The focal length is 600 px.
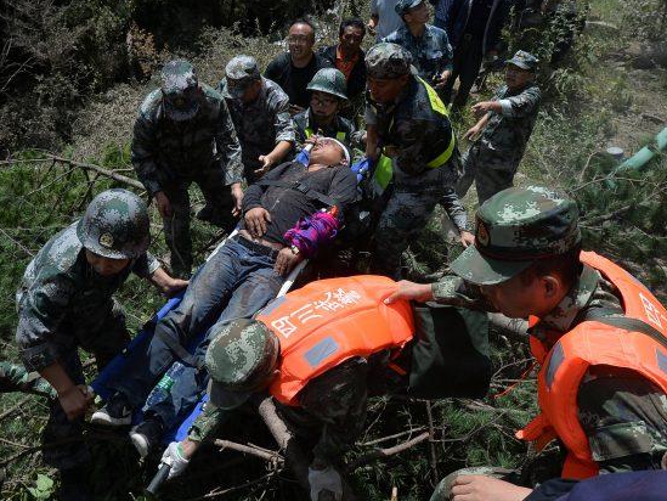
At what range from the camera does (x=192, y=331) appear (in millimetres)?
3629

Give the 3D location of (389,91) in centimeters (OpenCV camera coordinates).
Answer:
(35, -103, 391)

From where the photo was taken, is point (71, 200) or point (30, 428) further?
point (71, 200)

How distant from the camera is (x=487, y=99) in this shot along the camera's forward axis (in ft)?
26.7

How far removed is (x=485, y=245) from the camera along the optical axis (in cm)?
228

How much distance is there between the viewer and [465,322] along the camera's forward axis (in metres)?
2.91

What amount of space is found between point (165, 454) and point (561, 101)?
6510 millimetres

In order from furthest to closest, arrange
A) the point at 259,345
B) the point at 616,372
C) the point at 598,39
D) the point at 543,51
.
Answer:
1. the point at 598,39
2. the point at 543,51
3. the point at 259,345
4. the point at 616,372

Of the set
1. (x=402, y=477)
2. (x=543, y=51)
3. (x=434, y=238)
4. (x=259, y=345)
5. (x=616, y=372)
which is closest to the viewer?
(x=616, y=372)

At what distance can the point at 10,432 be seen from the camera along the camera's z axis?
3895mm

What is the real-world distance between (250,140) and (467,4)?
11.2 ft

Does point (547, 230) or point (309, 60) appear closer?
point (547, 230)

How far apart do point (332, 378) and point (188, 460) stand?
2.75ft

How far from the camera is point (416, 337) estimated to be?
2.98 m

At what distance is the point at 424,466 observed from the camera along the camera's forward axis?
353cm

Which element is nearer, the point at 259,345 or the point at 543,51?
the point at 259,345

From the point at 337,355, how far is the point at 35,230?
3.38m

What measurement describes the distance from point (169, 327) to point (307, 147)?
68.1 inches

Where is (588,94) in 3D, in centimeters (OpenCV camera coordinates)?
(316, -197, 781)

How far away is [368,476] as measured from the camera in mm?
3508

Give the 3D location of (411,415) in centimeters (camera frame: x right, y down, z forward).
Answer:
(44, 97, 369)

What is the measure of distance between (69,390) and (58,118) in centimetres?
854

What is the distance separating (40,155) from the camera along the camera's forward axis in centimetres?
595
